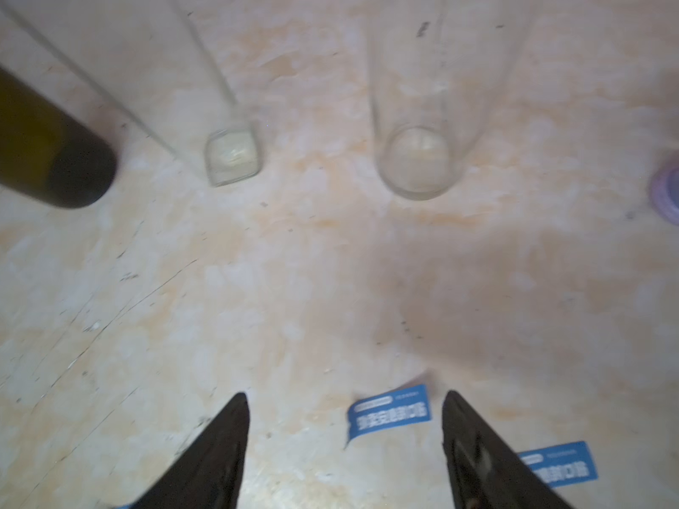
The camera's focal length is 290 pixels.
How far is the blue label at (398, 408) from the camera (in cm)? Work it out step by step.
True span ≈ 5.8 cm
Opposite edges: (348, 423), (428, 400)
Span in pixels = √((428 − 348)² + (423 − 400)²) = 83 px
Distance = focal length × true span / span in pixels = 290 × 5.8 / 83 = 20.3 cm
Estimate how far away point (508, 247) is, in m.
0.22
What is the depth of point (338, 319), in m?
0.22
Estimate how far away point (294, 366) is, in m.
0.22
